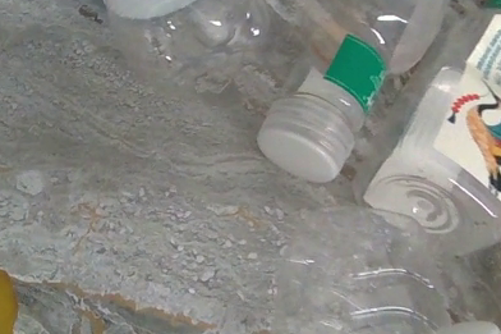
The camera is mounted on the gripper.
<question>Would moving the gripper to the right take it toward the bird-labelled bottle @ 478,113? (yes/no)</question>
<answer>Yes</answer>
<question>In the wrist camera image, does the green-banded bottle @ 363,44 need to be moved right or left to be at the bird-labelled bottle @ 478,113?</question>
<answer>Right</answer>
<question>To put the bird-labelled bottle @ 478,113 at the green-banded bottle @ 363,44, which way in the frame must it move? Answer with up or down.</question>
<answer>Up</answer>
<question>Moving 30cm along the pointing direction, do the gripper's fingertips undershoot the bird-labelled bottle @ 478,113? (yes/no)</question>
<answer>No</answer>
